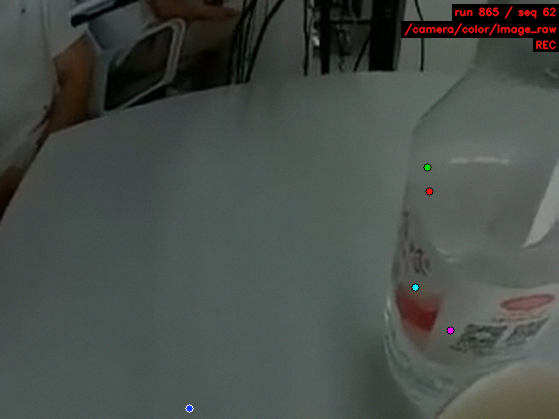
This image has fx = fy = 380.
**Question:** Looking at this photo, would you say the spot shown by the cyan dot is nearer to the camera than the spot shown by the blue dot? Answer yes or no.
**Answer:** yes

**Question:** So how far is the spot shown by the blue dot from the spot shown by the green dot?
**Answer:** ~152 mm

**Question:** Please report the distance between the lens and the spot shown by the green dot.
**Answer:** ~82 mm

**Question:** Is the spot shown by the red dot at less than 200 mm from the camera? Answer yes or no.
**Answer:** yes

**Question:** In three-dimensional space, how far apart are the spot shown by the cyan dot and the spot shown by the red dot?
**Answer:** ~28 mm

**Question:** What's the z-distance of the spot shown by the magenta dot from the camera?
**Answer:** ~88 mm

